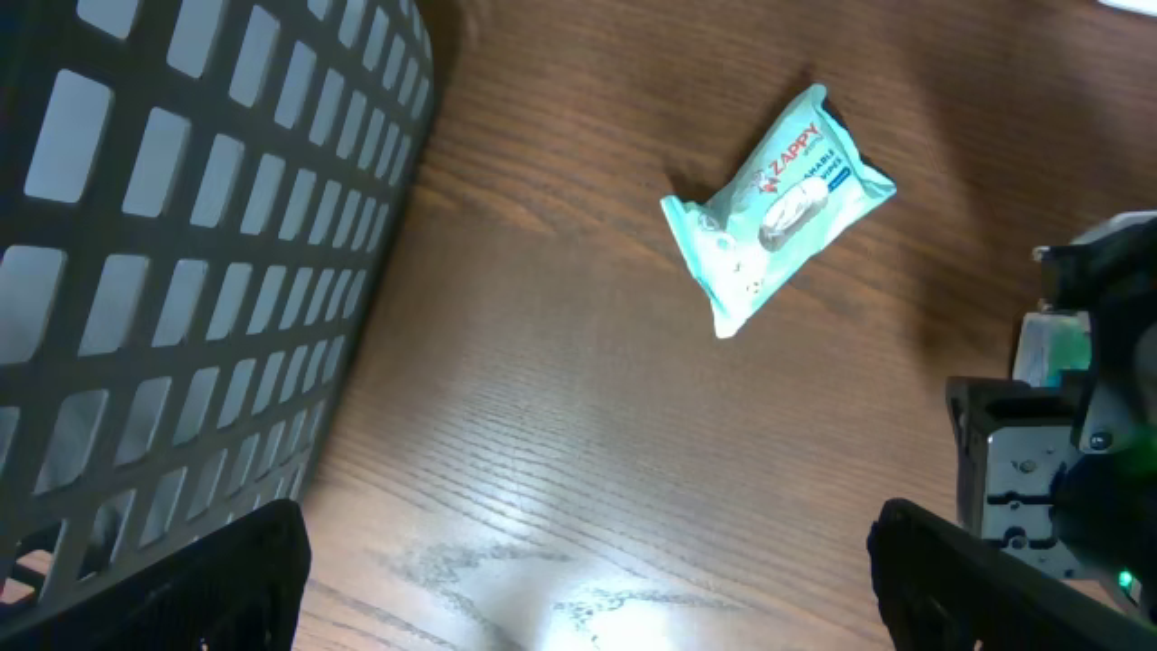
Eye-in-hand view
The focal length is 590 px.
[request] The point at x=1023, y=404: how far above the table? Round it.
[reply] It's 12cm up.
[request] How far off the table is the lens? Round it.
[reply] The camera is at 35cm.
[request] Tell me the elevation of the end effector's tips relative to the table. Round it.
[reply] The drop is 25cm.
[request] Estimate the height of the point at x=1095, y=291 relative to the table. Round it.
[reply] Its height is 14cm.
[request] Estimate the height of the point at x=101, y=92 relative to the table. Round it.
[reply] Its height is 23cm.
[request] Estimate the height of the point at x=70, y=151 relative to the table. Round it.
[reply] It's 24cm up.
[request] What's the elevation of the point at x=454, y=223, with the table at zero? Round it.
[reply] Its height is 0cm.
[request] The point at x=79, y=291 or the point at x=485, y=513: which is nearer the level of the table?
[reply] It's the point at x=485, y=513.
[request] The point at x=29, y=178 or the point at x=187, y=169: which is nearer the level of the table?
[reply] The point at x=187, y=169 is lower.
